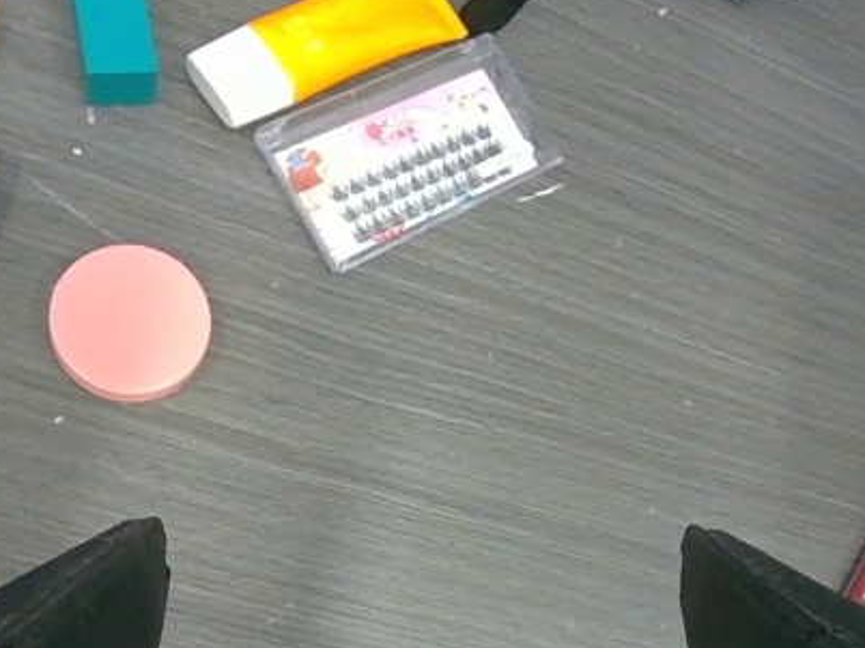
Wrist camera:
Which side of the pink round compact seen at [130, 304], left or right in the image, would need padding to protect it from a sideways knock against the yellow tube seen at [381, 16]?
Right.
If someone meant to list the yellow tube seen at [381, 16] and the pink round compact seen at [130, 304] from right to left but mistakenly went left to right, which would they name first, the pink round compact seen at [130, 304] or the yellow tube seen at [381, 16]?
The pink round compact.
